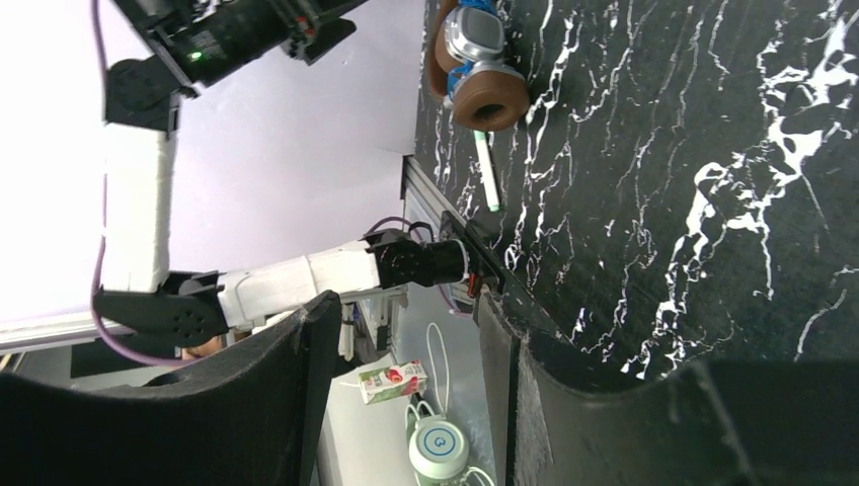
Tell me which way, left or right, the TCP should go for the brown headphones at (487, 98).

Right.

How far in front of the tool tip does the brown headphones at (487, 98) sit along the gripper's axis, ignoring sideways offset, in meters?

0.312 meters.

